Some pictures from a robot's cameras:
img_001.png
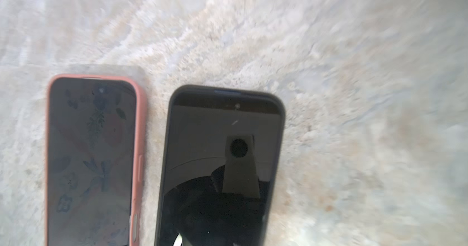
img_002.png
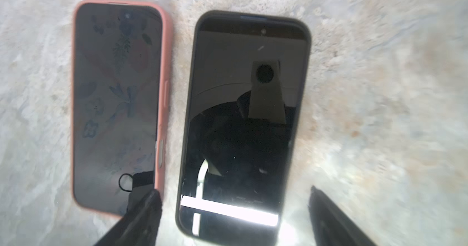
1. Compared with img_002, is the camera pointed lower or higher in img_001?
higher
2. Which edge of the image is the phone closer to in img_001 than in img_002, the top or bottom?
bottom
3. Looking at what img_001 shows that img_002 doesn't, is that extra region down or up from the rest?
up
